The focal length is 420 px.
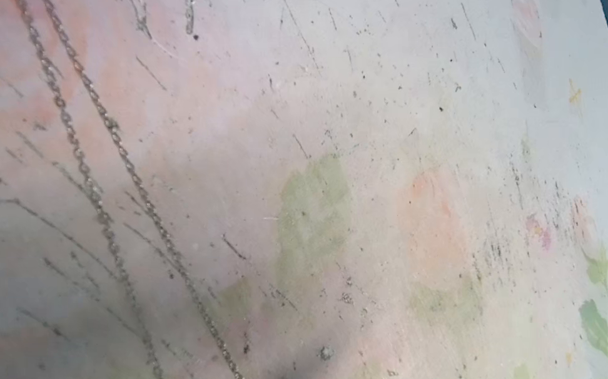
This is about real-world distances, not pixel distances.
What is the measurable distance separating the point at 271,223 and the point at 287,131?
3.0 cm

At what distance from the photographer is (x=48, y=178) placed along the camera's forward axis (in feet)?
0.337

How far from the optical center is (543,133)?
0.252 m

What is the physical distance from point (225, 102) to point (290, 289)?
0.185 feet

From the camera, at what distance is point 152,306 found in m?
0.107

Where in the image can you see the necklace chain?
[112,127]

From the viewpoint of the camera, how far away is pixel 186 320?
110 millimetres

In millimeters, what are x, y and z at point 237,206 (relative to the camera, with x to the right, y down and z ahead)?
(-19, 6, 127)

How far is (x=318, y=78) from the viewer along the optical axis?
0.515 ft

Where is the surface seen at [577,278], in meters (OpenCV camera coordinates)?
(0.169, 0.051, 0.242)

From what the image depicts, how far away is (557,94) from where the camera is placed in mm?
274

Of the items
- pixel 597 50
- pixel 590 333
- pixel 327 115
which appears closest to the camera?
pixel 327 115

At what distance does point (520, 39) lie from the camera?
25.9 cm

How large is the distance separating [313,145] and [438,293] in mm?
78

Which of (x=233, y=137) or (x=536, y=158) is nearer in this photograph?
(x=233, y=137)

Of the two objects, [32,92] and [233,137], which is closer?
[32,92]

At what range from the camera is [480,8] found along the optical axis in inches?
9.31

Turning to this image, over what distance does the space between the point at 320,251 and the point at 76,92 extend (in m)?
0.078
